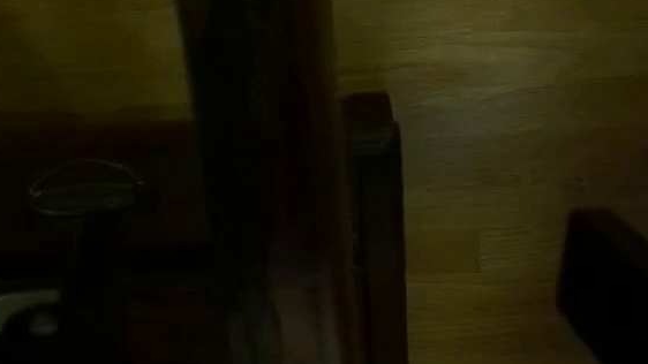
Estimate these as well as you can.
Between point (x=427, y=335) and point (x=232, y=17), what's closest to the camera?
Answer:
point (x=232, y=17)
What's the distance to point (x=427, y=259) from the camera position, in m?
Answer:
about 1.023 metres
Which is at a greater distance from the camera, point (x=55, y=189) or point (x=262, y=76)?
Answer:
point (x=55, y=189)
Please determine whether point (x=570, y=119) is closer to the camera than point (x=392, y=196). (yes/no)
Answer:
no
